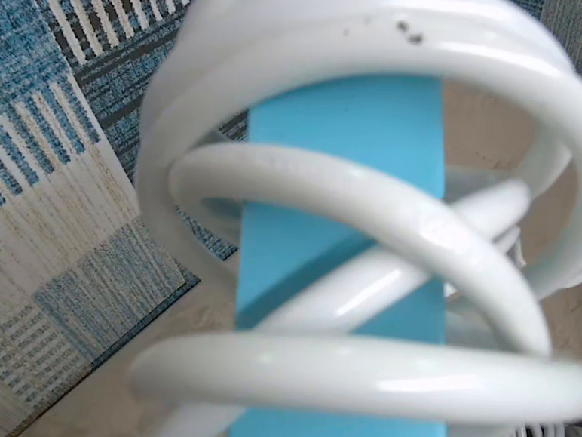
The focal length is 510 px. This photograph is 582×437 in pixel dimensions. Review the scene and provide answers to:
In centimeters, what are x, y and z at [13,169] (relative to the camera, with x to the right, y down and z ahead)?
(-20.9, -3.2, 41.1)

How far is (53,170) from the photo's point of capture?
43.3 centimetres

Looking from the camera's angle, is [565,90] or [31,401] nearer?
[565,90]

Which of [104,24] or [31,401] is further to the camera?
[31,401]

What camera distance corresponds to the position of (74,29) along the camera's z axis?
0.405 metres

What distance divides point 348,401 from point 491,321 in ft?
0.078

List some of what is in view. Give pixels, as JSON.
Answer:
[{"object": "white cord", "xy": [367, 370]}]

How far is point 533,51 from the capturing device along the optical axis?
68mm

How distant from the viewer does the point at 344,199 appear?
0.216ft

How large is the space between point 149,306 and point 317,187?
0.524 meters

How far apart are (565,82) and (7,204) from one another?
1.417 feet

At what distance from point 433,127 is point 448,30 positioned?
15 mm

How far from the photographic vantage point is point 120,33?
430 mm

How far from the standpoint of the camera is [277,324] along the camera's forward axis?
6.5cm

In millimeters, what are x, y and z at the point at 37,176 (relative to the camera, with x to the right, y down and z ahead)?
(-199, -29, 426)

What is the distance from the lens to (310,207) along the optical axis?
6.8 centimetres

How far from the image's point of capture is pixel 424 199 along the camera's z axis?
0.065 m
